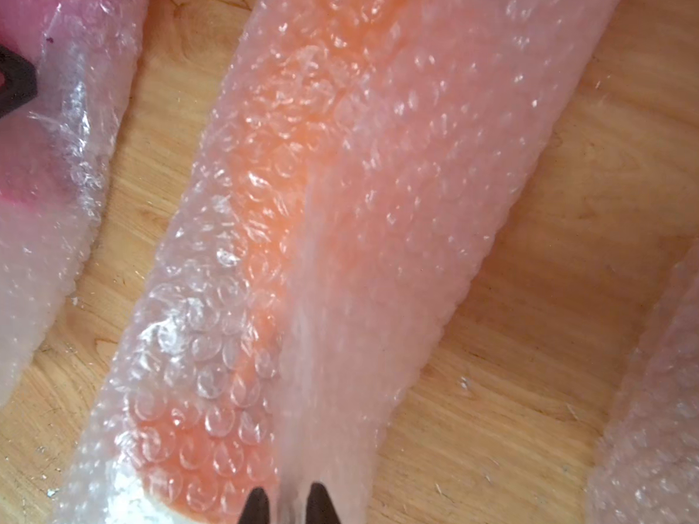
the spot at column 112, row 248 z-depth (cm): 19.8
the orange roll seen at column 304, row 142 to the spot at column 10, row 9 straight line (cm): 17.6
lens-to-orange roll seen at column 304, row 142 distance (cm): 12.5
